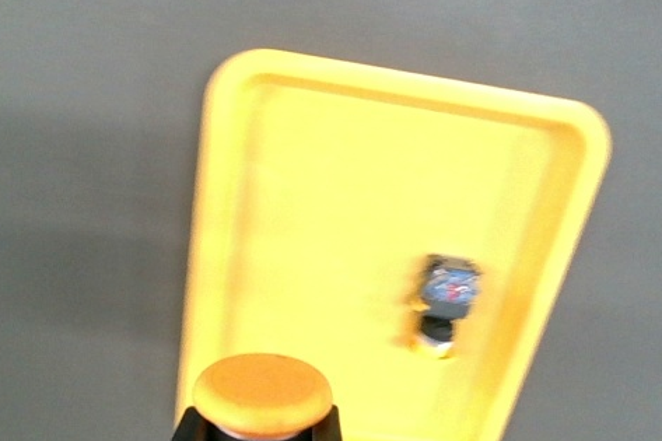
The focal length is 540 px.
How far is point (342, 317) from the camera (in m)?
0.434
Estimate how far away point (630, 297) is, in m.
0.425
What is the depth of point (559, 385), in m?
0.458
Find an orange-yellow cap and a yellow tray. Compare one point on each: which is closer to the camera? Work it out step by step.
Orange-yellow cap: pixel (262, 394), depth ≈ 14.7 cm
Yellow tray: pixel (310, 196), depth ≈ 39.5 cm
Comparison: 14.7 < 39.5
Closer: orange-yellow cap
